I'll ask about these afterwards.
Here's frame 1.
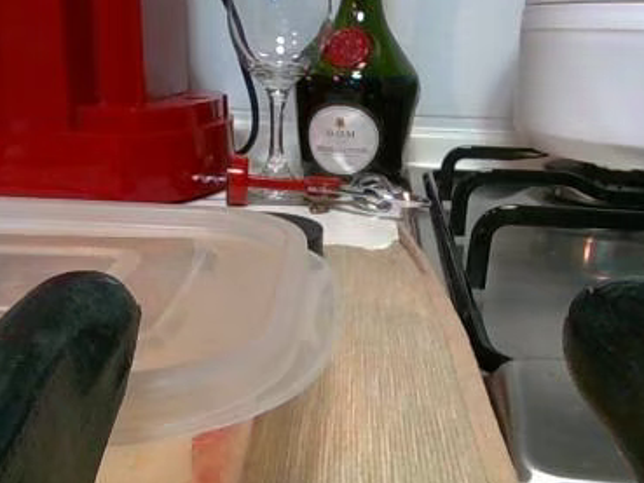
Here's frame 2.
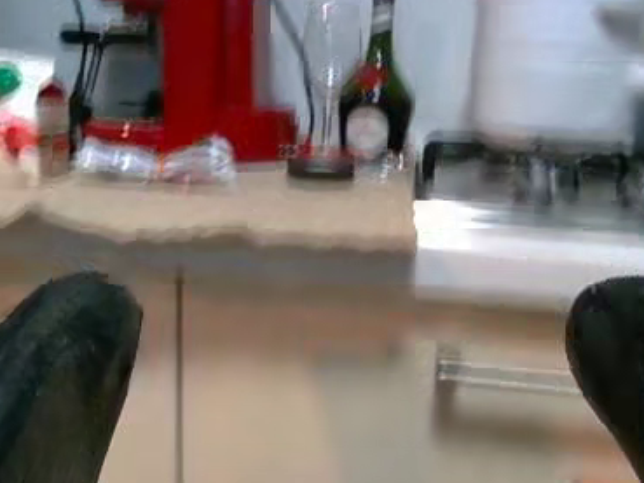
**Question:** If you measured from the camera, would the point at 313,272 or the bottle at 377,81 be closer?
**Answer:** point at 313,272

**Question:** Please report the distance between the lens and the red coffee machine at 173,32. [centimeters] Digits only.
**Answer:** 79.0

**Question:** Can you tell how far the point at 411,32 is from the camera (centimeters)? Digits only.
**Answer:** 94.5

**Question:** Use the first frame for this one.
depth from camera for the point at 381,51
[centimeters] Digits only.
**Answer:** 52.0

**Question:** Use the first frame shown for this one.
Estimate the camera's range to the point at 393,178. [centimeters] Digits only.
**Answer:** 54.7

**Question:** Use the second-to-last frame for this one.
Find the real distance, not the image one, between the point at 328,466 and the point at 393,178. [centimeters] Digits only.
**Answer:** 38.5

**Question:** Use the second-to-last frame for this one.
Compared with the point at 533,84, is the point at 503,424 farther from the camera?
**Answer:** no

